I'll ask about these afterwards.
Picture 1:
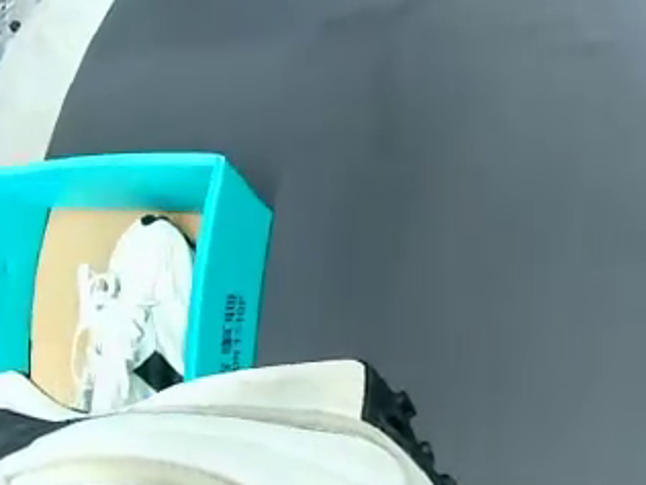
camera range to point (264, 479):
3 inches
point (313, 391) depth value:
5 inches
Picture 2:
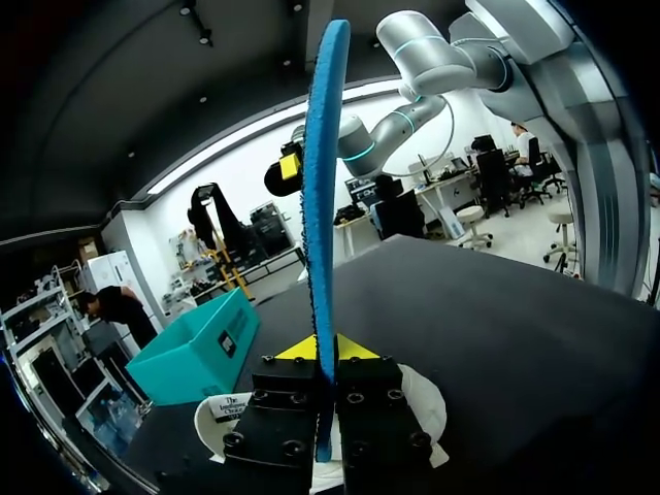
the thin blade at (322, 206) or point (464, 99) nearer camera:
the thin blade at (322, 206)
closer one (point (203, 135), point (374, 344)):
point (374, 344)
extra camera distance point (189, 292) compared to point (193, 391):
94 inches
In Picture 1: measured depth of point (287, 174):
16 inches
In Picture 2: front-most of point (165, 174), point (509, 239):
point (509, 239)
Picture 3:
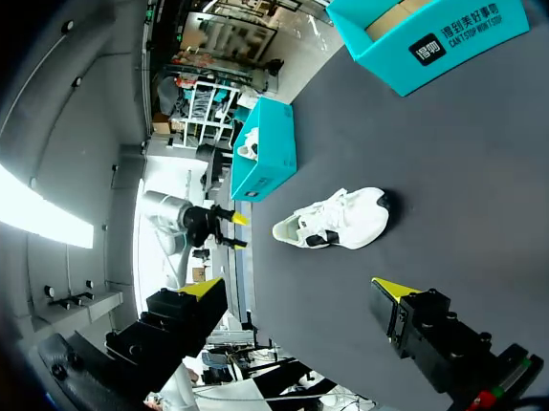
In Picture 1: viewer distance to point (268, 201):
16 inches
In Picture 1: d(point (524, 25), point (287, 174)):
12 inches
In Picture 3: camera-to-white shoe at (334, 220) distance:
14 inches
